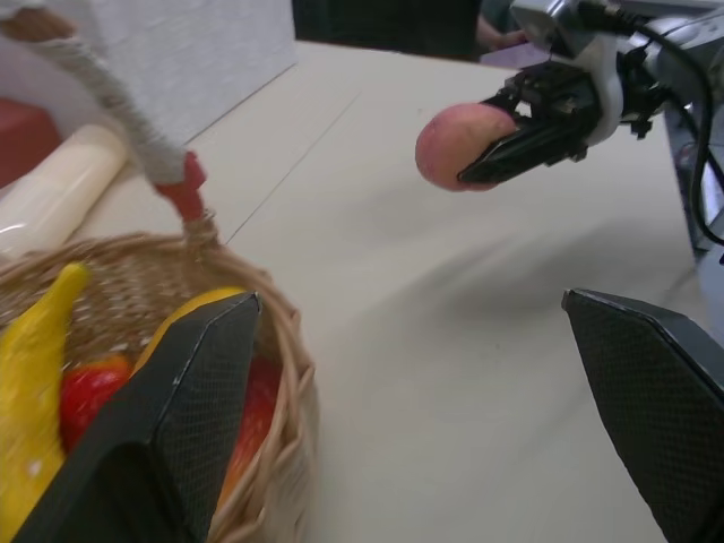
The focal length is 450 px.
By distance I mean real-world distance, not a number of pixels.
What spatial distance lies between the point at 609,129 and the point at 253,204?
0.324m

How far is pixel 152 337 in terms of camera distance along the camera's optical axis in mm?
282

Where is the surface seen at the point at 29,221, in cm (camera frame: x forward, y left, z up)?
(38.9, 28.6, 4.6)

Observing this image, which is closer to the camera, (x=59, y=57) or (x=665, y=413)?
(x=665, y=413)

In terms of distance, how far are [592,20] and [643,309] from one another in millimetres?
228

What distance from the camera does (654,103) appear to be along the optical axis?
0.279 meters

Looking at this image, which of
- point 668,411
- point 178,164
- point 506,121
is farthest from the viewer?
point 506,121

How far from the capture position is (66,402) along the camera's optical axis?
9.40 inches

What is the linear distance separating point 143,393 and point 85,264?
0.223 m

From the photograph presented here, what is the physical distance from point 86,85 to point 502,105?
236mm

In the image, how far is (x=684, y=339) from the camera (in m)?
0.068

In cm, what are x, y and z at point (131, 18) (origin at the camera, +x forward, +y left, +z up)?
(44.2, 22.4, 25.5)

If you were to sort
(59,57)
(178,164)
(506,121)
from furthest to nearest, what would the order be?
(506,121)
(178,164)
(59,57)

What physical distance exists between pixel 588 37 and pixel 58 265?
32.0 cm

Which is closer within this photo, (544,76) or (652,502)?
(652,502)

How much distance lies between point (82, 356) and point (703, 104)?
0.393 metres

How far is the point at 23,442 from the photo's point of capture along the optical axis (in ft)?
0.694

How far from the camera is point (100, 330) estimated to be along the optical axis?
0.878ft

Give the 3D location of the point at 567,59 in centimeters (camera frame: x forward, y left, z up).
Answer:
(26.4, -12.6, 12.9)

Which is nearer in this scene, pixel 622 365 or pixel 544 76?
pixel 622 365

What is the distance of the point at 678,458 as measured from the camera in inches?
2.56

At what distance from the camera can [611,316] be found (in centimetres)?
8.4

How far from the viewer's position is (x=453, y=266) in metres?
0.375
